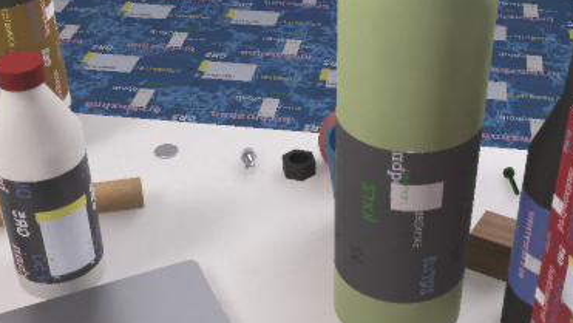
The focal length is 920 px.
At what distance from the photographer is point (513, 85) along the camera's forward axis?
7.139ft

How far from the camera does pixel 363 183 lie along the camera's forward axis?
54.0 cm

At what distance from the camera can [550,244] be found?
1.549ft

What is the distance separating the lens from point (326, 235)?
701mm

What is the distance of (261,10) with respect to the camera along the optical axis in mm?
2547

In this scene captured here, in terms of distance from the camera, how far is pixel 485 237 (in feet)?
2.117

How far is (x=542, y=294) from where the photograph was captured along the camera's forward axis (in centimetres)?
49.0
